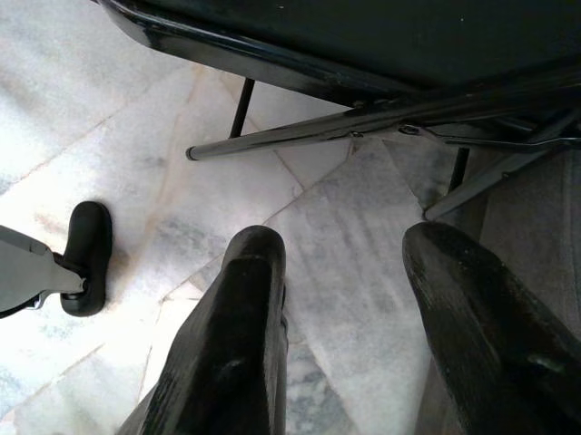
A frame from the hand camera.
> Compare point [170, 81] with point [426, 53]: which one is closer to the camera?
Point [426, 53]
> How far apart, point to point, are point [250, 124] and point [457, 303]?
60.1cm
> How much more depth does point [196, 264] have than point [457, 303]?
56.3cm
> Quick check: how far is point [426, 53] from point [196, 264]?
50.9cm
